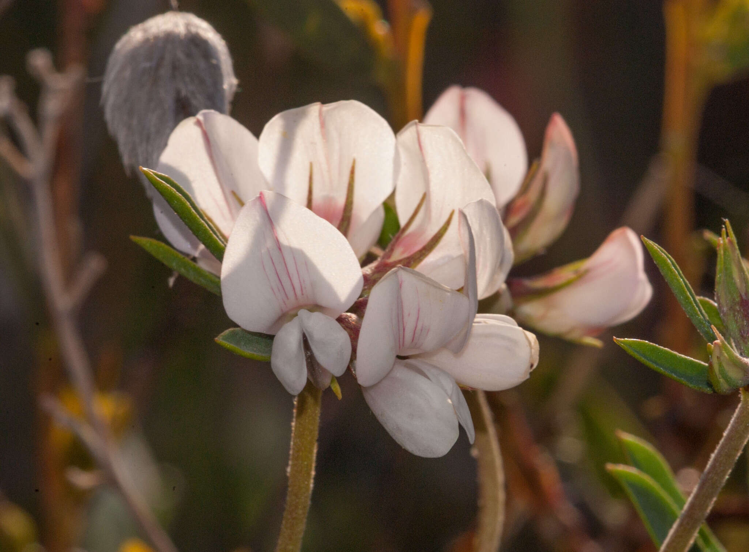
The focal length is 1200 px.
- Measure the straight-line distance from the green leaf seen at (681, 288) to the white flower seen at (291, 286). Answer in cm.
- Estimated: 2.3 cm.
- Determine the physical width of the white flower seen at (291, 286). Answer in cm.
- About 0.8 cm, judging by the image.
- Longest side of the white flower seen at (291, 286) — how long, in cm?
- It's about 1.2 cm long.
